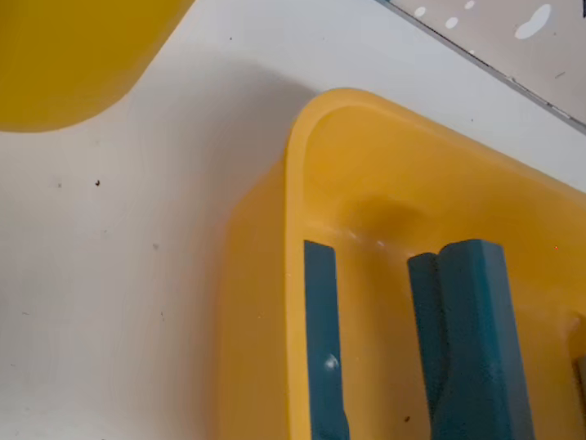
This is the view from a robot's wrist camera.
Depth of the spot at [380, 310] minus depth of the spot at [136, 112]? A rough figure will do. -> approx. 53 mm
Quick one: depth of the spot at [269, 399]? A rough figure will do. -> approx. 184 mm
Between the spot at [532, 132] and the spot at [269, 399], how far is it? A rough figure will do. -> approx. 403 mm
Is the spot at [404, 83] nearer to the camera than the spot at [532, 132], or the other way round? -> the spot at [404, 83]
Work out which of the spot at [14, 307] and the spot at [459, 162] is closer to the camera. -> the spot at [14, 307]
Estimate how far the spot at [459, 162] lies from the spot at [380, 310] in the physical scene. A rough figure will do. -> approx. 78 mm
